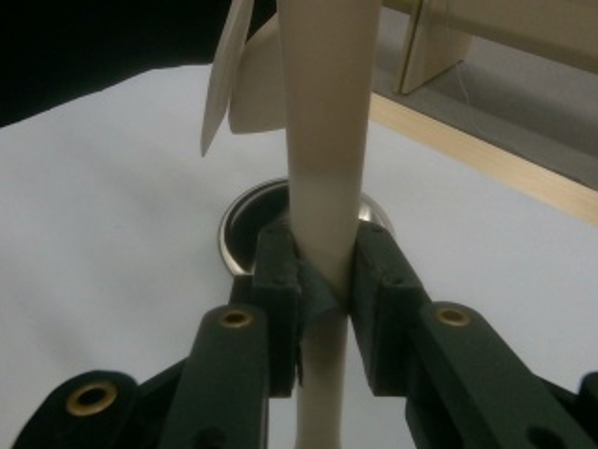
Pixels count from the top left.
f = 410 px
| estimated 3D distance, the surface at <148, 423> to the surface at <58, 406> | 1.3 centimetres |
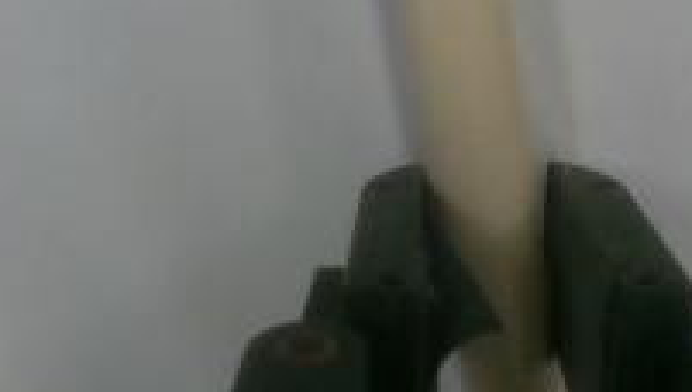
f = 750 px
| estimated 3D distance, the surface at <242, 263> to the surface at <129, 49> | 3.5 centimetres |
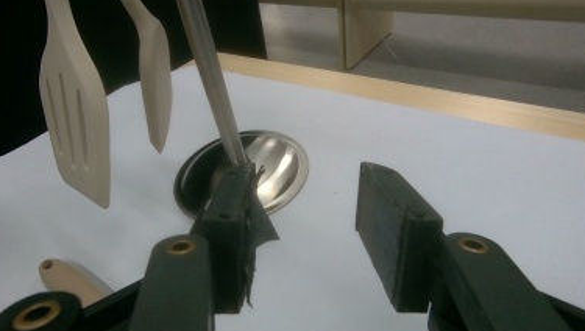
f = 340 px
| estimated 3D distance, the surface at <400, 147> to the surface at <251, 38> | 111.9 centimetres |
